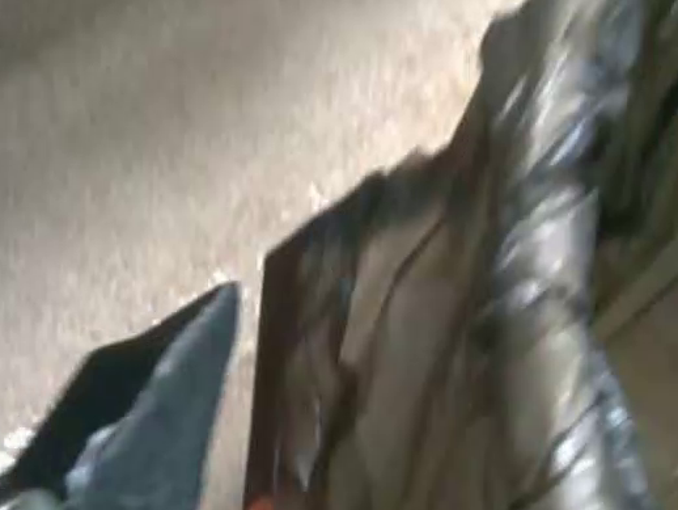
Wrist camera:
Of the point at 232,144 and the point at 449,95, which one is farther from the camera?
the point at 449,95

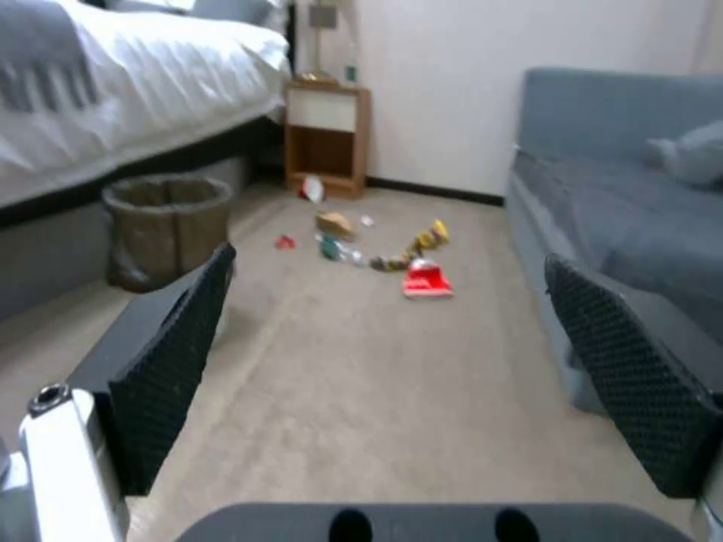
Of the point at 602,251 and the bed at 135,76, which one is farther from the camera?
the bed at 135,76

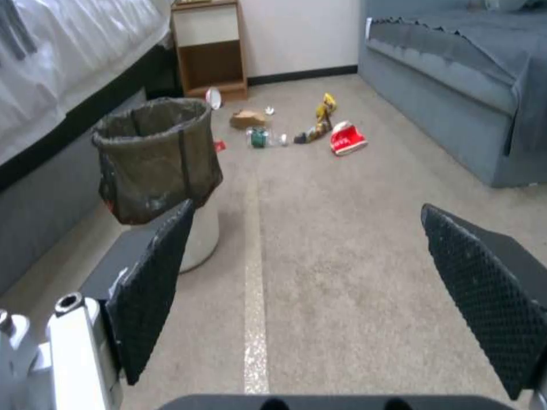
Of the trash can at 157,164 and the point at 11,274, which one is farther from the camera?
the point at 11,274

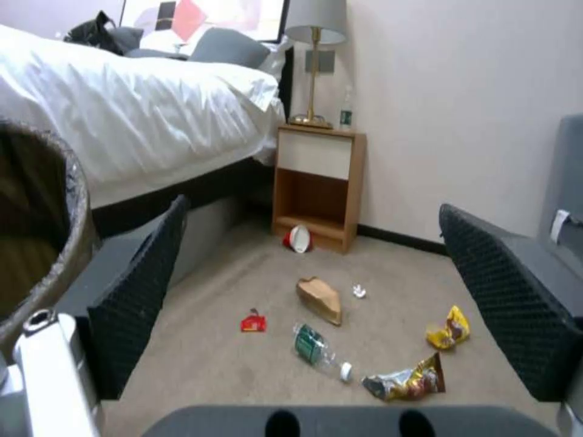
Of the point at 373,297 and the point at 430,202, which one is farther from the camera?
the point at 430,202

